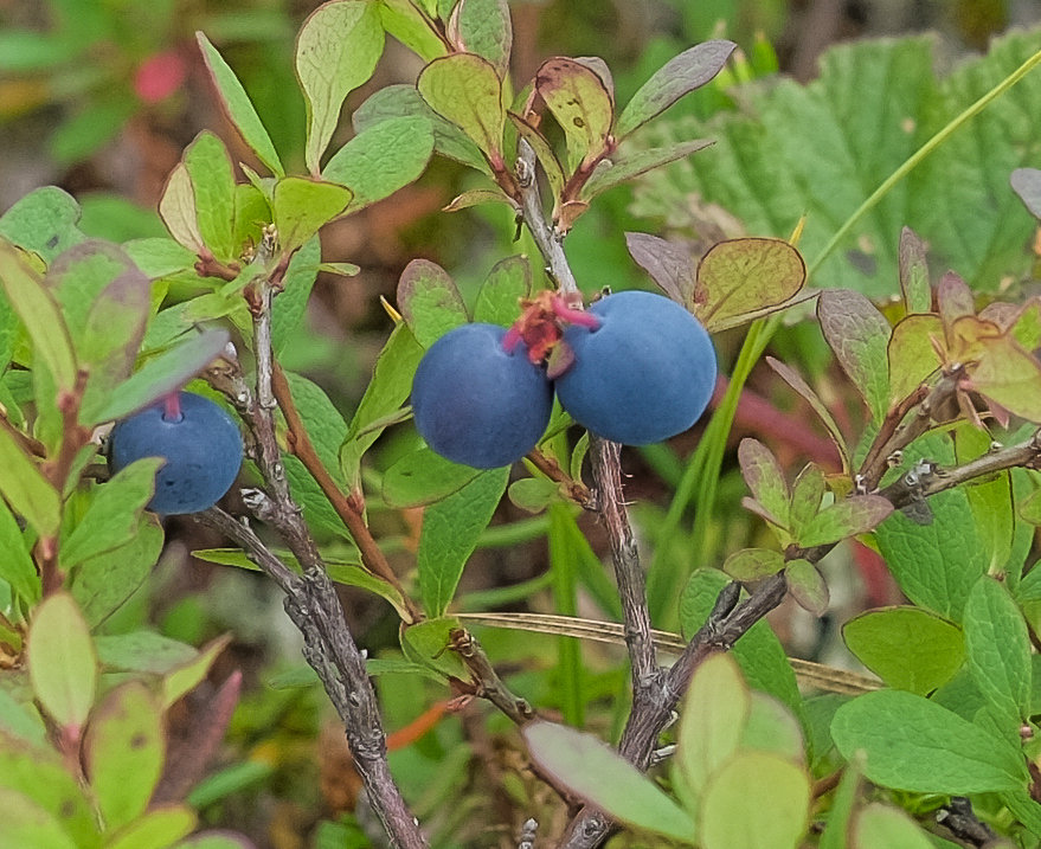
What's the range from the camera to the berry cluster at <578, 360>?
0.120 metres or so.
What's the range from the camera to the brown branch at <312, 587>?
0.134 metres or so.
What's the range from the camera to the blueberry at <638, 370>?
0.119 metres or so.
